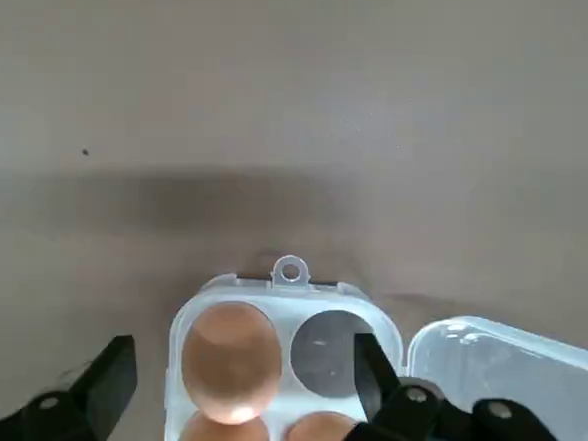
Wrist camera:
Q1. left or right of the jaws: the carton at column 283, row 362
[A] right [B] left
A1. A

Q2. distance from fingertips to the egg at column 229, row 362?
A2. 1.2 cm

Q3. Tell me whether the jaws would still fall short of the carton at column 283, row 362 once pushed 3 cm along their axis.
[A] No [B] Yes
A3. A

